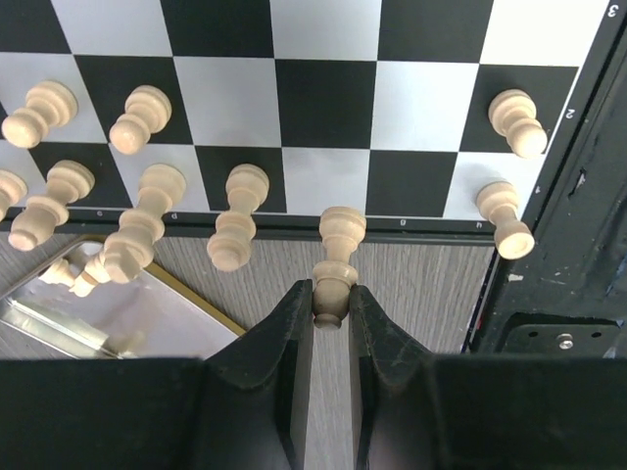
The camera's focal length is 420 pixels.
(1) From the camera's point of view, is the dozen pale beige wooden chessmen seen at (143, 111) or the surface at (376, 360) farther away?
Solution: the dozen pale beige wooden chessmen seen at (143, 111)
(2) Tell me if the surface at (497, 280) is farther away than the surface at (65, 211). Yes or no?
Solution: yes
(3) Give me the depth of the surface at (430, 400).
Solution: roughly 3.5 cm
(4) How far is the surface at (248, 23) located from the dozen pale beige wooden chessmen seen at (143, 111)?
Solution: roughly 4.8 cm
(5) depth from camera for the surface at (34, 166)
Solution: roughly 18.7 cm
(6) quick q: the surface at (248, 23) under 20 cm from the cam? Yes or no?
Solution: yes
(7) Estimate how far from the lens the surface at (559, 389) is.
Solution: roughly 3.2 cm
